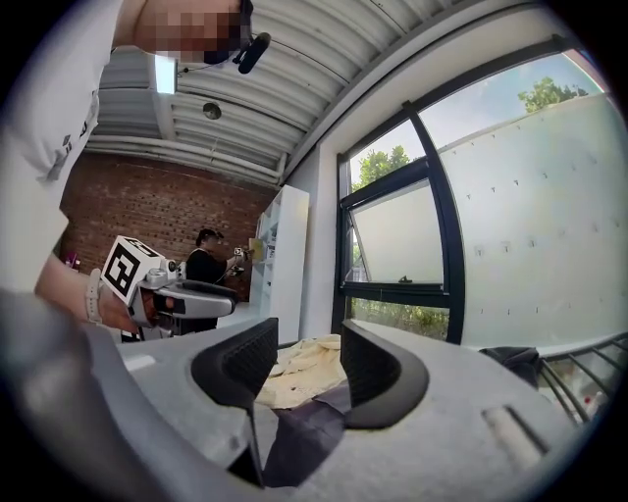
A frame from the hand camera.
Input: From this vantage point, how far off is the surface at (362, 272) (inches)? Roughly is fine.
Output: That's 56 in.
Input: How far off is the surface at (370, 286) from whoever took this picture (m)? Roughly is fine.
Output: The depth is 1.03 m.
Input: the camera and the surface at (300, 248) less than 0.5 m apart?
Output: No.
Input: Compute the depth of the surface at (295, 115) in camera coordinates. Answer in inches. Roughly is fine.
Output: Around 53 in.
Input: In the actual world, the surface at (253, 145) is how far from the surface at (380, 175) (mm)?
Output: Straight line: 1766 mm.
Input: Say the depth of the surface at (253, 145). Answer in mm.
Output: About 1792 mm.
